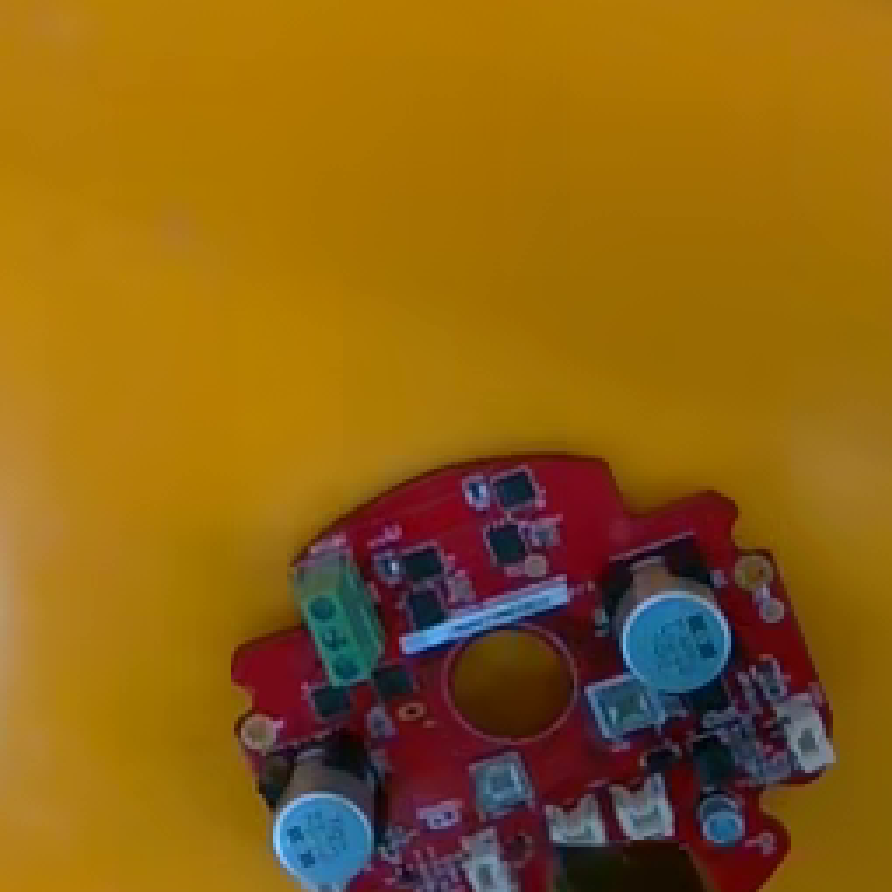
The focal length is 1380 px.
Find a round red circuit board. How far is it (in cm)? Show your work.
Location: (463, 774)
Endpoints: (264, 792), (796, 621)
Size in the image = √((796 − 264)² + (792 − 621)²) = 559 px
Real size ≈ 8.9 cm
Distance = focal length × real size ÷ size in the image = 1380 × 8.9 ÷ 559 = 22.0 cm
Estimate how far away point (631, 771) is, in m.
0.220
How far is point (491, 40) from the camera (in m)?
0.196
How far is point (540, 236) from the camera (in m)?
0.205
